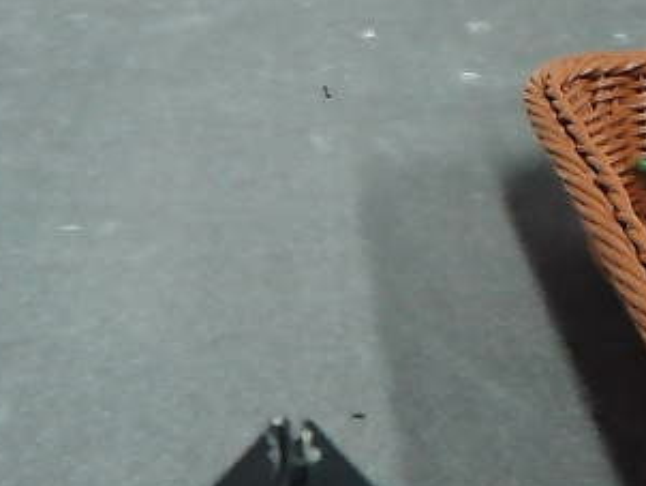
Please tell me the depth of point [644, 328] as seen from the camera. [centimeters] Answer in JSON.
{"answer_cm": 25}
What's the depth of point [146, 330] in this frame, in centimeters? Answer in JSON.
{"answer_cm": 35}
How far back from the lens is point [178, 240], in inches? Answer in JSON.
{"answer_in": 16}
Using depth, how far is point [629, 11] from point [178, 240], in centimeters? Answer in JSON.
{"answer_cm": 35}
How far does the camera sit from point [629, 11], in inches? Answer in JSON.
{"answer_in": 24}
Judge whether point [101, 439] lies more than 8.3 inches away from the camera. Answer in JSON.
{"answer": true}
